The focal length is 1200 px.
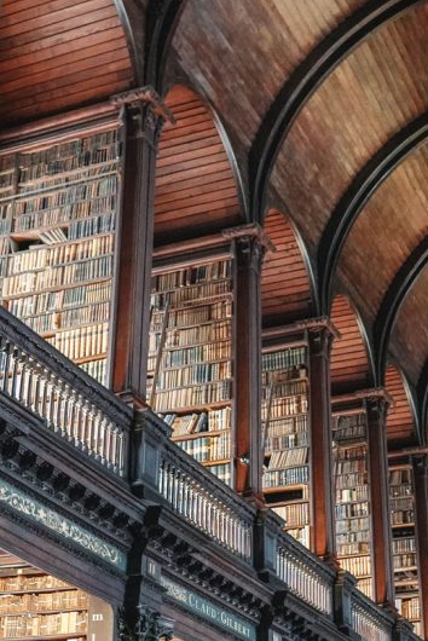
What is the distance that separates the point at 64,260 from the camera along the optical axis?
985 centimetres

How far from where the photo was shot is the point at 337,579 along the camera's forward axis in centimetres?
1265

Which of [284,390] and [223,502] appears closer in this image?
[223,502]

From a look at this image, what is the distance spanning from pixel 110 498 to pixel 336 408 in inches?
307

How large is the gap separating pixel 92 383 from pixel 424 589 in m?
9.38

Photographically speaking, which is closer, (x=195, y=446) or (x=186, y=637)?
(x=186, y=637)

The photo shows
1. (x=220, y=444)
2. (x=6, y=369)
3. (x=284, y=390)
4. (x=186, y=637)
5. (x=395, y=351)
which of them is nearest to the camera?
(x=6, y=369)

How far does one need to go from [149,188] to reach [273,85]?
314 centimetres

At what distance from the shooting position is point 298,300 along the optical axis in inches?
551

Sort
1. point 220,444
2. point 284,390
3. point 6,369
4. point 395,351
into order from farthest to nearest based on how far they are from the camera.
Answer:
point 395,351, point 284,390, point 220,444, point 6,369

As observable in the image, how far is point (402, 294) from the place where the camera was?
52.5 ft

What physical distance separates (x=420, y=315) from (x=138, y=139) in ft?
28.0

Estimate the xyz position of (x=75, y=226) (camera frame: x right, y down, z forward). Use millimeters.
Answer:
(-1151, -778, 9911)

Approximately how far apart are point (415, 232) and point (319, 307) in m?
3.04

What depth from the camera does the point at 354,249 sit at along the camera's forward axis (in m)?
15.4

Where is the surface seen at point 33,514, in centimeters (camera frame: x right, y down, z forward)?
(-115, 124, 759)

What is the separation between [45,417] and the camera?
7.80 metres

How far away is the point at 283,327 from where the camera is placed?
13.9m

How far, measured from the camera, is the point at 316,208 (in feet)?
46.3

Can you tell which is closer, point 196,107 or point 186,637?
point 186,637

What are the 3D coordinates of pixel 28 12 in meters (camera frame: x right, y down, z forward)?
(-1.57, -2.60, 10.10)

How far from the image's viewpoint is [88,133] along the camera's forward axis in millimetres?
10227

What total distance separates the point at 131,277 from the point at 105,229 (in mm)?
537
